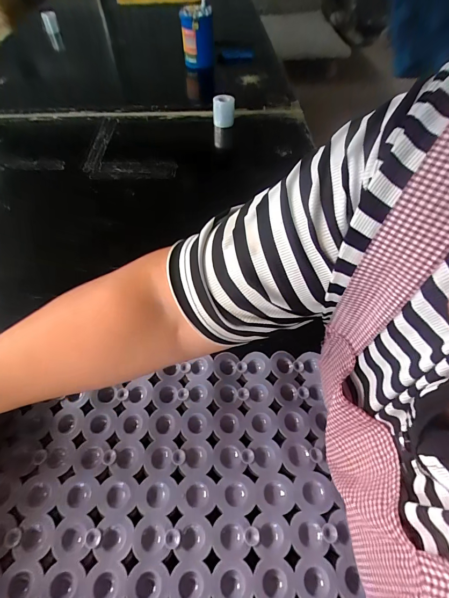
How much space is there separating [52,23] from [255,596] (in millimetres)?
2797

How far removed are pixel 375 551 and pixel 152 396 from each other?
10.86 inches

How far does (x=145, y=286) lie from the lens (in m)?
0.26

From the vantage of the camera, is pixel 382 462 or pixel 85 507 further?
pixel 85 507

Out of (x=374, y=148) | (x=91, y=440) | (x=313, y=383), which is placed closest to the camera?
(x=374, y=148)

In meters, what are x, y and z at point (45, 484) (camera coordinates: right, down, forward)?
(-0.201, 0.208, 0.343)

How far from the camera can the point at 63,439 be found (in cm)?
37.0

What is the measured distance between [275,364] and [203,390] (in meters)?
0.10

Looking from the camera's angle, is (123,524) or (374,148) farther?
(123,524)

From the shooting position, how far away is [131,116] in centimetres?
108.0

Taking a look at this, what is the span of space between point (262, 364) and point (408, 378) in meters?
0.23

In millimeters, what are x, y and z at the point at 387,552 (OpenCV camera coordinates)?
(112, 174, 210)

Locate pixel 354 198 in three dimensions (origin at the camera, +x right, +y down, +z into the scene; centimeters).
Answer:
(7.9, -6.1, 18.6)

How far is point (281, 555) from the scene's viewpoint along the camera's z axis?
12.18 inches

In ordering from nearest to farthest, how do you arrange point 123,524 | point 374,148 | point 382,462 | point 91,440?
1. point 374,148
2. point 382,462
3. point 123,524
4. point 91,440

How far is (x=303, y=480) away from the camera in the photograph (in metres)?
0.34

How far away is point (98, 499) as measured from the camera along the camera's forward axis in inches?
13.20

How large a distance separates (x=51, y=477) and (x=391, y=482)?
34.8 cm

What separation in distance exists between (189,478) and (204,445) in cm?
3.7

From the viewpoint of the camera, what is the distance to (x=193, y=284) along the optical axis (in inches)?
9.74

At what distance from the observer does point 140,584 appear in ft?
0.97

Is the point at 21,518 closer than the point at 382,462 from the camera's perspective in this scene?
No

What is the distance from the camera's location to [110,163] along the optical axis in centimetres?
85.8
